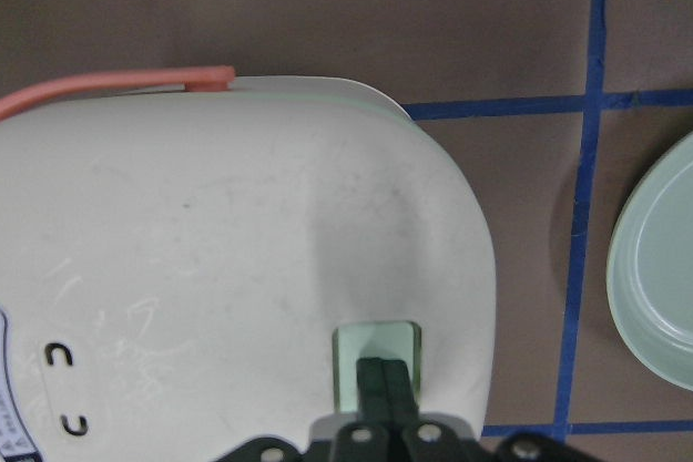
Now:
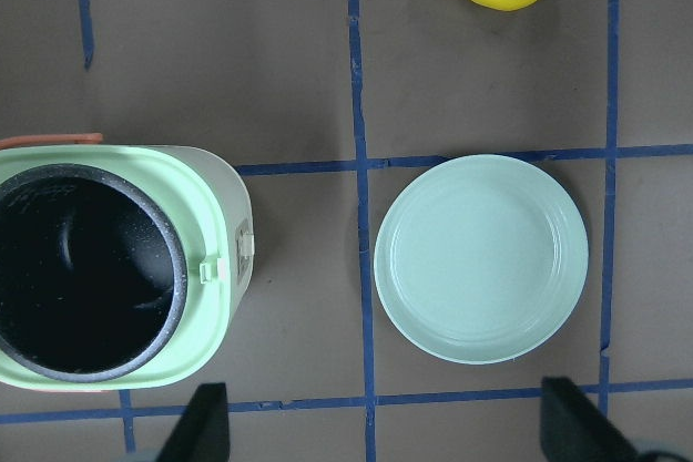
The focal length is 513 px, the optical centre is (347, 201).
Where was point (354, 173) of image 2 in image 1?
[579, 116]
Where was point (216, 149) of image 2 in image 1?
[364, 78]
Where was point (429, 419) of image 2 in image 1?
[638, 452]
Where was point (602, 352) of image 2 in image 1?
out of view
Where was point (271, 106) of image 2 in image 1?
[455, 7]
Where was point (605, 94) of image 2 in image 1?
out of view
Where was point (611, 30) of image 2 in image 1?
out of view
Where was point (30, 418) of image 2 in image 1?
hidden
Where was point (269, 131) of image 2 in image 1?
[450, 48]
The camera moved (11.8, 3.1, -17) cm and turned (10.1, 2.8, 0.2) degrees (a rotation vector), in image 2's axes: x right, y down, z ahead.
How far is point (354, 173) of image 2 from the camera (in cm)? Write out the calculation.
Same point in image 1: (579, 116)
Lens distortion: small
With the camera's turn undone = (579, 116) rotated by (-10.1, -2.8, -0.2) degrees = (546, 207)
Shift in x = 546 - 354 = 192 px
Pixels from centre = 546 - 347 = 199 px
Depth = (focal length · move right - pixels from centre · move ahead) / shift = (513 · 11.8 - 199 · (-17)) / 192 = (6053.4 - (-3383)) / 192 = 9436.4 / 192 = 49.1 cm
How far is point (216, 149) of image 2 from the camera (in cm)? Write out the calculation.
Same point in image 1: (364, 78)
Lens distortion: small
With the camera's turn undone = (364, 78) rotated by (-10.1, -2.8, -0.2) degrees = (338, 171)
Shift in x = 338 - 216 = 122 px
Pixels from centre = 338 - 347 = -9 px
Depth = (focal length · move right - pixels from centre · move ahead) / shift = (513 · 11.8 - (-9) · (-17)) / 122 = (6053.4 - 153) / 122 = 5900.4 / 122 = 48.4 cm
